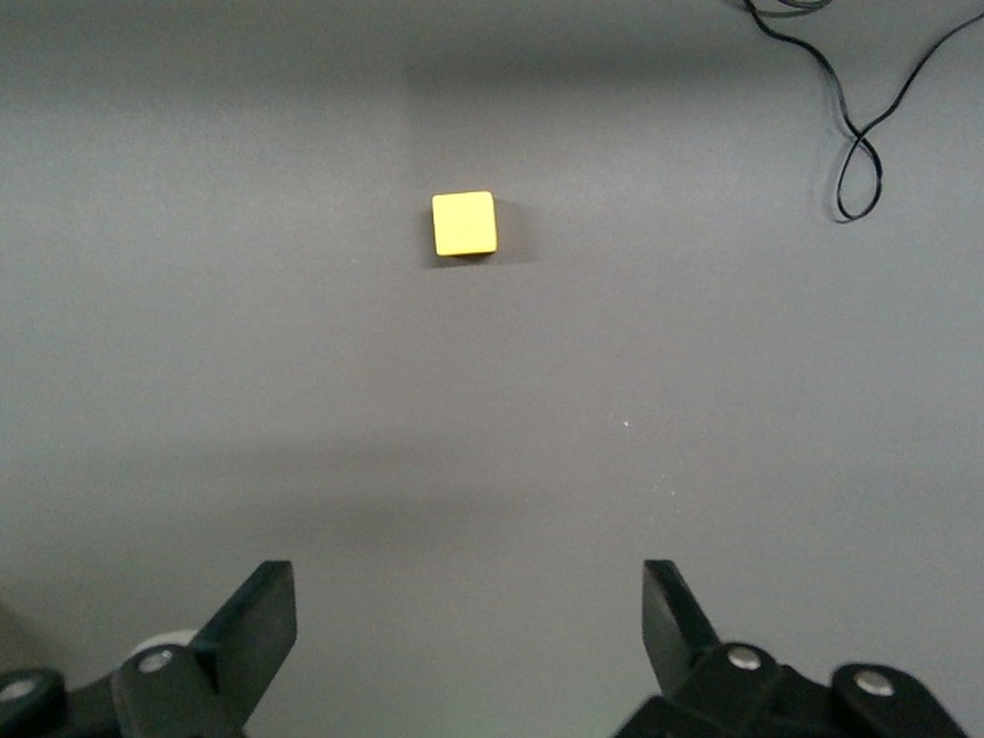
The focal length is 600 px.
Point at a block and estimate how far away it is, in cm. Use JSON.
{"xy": [463, 214], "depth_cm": 49.9}
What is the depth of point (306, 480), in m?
0.591
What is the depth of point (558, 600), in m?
0.606
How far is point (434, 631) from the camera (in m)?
0.616
